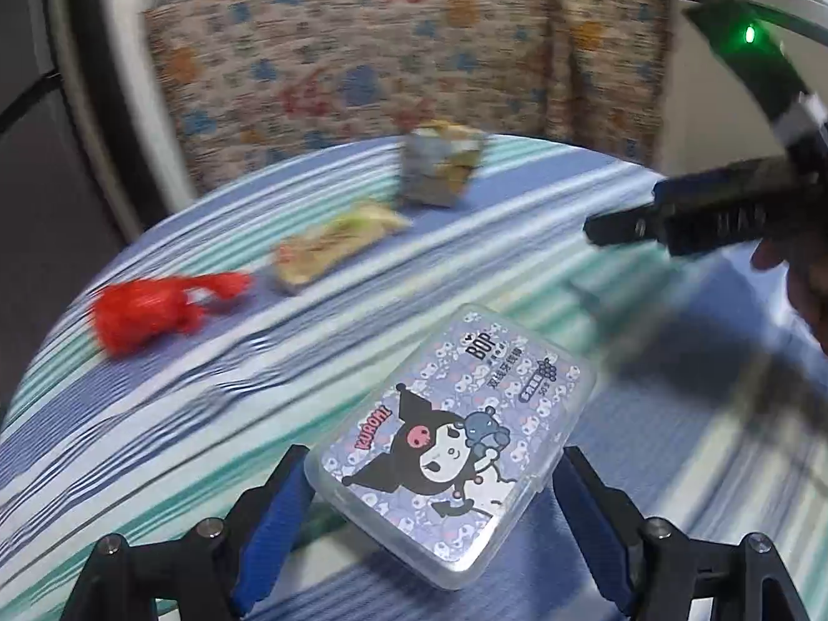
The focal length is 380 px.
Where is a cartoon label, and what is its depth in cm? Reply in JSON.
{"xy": [469, 419], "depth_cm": 11.1}
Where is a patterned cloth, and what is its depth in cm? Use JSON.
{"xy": [715, 415], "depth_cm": 13.5}
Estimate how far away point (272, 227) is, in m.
0.276
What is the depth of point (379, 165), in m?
0.345
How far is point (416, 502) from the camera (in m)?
0.095
